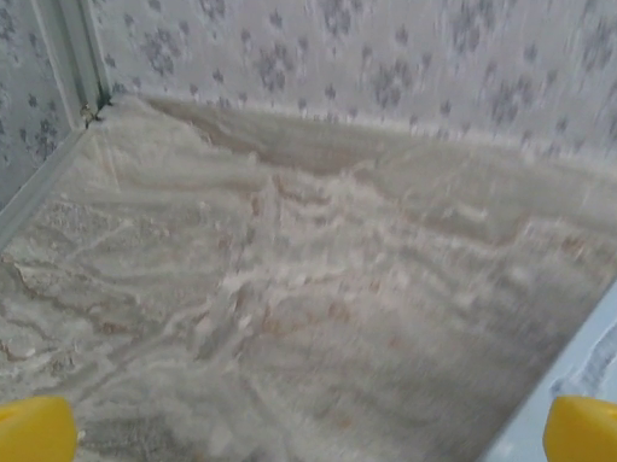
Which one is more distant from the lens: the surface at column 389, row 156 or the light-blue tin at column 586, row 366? It's the surface at column 389, row 156.
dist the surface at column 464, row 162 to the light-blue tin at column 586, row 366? Around 260 millimeters.
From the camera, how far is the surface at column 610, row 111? It's roughly 440 millimeters from the lens.
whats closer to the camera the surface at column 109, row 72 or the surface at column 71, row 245 The surface at column 71, row 245 is the nearer one.
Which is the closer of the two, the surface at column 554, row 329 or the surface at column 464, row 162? The surface at column 554, row 329 is closer.
